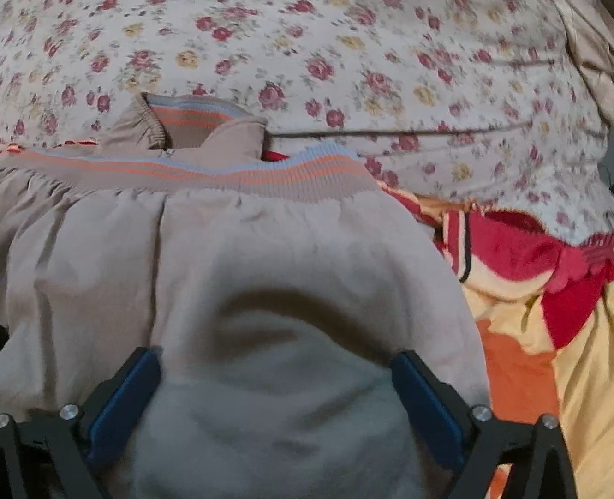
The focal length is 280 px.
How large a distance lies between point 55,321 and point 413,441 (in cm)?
15.0

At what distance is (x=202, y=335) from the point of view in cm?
9.5

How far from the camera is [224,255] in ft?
0.361

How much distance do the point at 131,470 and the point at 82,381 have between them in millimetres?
42

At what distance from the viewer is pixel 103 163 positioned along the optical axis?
0.518 ft

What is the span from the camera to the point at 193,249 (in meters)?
0.117

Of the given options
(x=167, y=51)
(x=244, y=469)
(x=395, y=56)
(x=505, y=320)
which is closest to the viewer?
(x=244, y=469)

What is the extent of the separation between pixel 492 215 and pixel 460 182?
2.22 inches

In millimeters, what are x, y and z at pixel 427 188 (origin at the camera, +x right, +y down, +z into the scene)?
(144, -73, 308)

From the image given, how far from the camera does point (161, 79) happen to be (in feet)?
0.771

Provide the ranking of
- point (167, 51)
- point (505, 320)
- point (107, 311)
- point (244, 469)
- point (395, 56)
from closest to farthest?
point (244, 469) → point (107, 311) → point (505, 320) → point (167, 51) → point (395, 56)

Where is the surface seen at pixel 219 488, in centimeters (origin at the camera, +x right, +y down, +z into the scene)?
(-2.5, 7.5, 6.2)

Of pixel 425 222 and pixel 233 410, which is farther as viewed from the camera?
pixel 425 222

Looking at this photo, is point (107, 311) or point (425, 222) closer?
point (107, 311)

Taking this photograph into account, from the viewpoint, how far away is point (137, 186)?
14.8 cm

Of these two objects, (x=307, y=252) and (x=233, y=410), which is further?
(x=307, y=252)

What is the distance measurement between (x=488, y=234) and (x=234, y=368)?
0.258 meters

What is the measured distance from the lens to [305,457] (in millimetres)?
76

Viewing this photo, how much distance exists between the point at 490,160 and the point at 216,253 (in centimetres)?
34.8

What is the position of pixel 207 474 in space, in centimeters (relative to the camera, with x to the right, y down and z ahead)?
(-2.9, 7.1, 6.4)

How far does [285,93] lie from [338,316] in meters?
0.238

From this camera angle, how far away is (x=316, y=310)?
11.0cm

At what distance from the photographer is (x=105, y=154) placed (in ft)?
0.645
